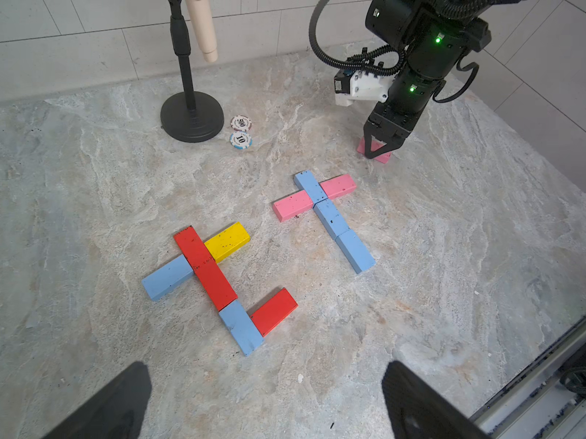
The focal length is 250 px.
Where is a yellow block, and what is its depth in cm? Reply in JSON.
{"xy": [232, 238], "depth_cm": 35.6}
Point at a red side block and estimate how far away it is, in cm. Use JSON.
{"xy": [281, 305], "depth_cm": 32.3}
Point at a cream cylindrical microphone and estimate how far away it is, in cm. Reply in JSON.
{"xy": [205, 40], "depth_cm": 38.6}
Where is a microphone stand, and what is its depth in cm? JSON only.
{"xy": [190, 112], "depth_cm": 44.8}
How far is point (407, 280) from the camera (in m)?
0.376
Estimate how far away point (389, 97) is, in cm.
38.8
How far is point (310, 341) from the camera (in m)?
0.320
